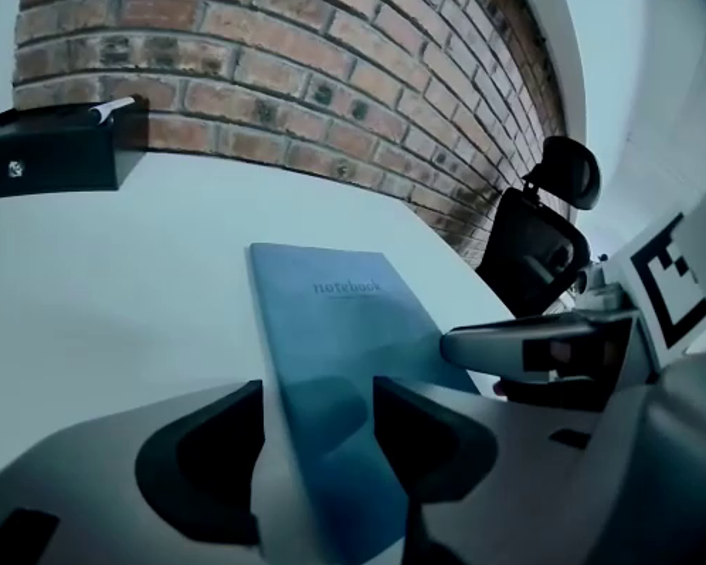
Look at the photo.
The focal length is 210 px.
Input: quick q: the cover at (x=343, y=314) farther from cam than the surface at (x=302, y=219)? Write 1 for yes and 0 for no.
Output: 0
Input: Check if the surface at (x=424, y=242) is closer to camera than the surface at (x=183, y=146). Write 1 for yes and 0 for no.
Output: 0
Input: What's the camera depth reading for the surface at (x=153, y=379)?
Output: 72 mm
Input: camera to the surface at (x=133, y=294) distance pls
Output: 90 mm
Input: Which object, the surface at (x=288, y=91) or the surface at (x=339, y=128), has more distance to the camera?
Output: The surface at (x=339, y=128)
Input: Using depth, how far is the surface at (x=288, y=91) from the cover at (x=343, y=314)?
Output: 345 mm
